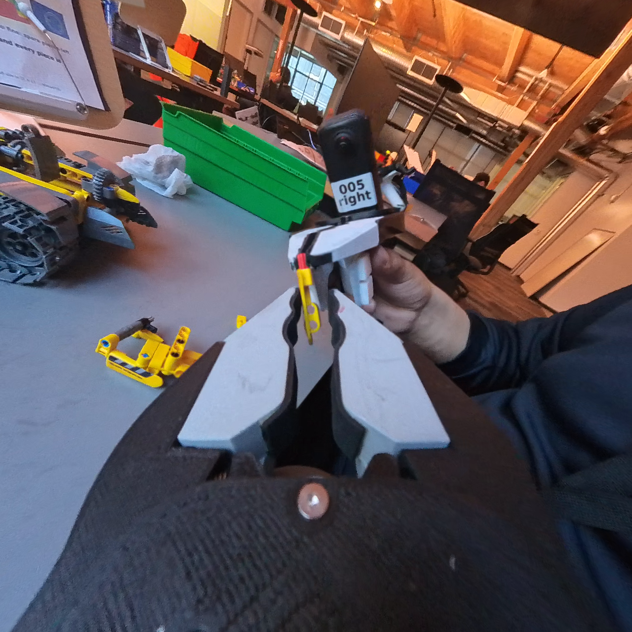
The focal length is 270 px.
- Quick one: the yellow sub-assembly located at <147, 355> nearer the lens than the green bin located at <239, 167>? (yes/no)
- yes
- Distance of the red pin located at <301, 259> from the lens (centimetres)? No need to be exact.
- approx. 13 centimetres
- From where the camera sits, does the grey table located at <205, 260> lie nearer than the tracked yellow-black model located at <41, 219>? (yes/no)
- no
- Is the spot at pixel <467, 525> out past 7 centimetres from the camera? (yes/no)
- no
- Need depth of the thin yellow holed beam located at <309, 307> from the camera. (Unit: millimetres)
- approx. 148 millimetres
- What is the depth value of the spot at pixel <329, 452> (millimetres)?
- approx. 205 millimetres
